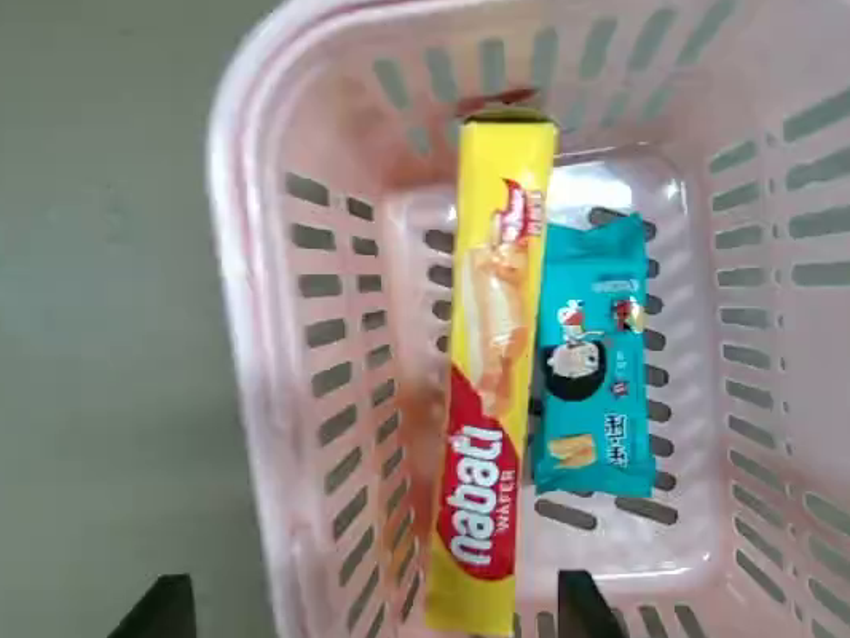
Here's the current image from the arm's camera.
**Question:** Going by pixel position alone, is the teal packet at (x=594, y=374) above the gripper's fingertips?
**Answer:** Yes.

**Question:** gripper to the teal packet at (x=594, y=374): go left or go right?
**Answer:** Right, I think.

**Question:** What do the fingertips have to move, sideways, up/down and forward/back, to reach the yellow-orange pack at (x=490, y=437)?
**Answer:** Approximately 1.4 inches to the right, 0.7 inches up and 2.9 inches forward.

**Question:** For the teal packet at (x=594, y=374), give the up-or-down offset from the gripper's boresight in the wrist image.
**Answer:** 1.3 inches up in the wrist view.

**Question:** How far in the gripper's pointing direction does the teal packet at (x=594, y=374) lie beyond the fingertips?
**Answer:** 5.0 inches more.

